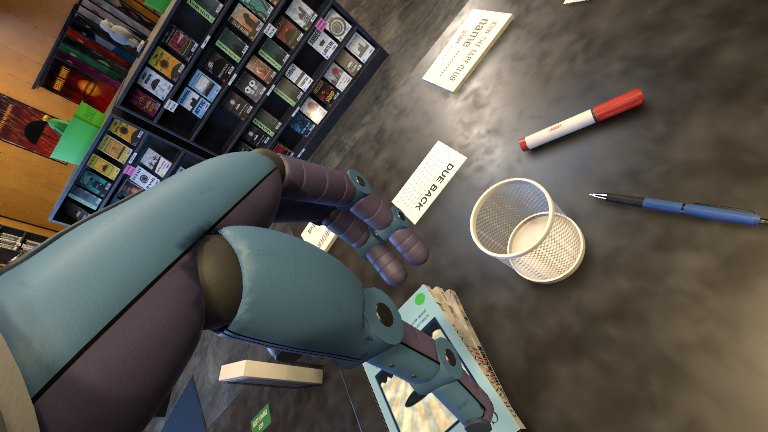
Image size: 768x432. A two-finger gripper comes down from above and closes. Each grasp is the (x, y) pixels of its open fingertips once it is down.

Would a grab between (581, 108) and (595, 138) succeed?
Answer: Yes

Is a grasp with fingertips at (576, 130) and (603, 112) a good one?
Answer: No

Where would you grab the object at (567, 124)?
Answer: [[577, 110], [583, 141]]

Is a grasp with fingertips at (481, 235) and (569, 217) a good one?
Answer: Yes

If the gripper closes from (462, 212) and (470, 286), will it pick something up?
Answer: No

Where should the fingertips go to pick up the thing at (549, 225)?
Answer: [[490, 259], [553, 194]]

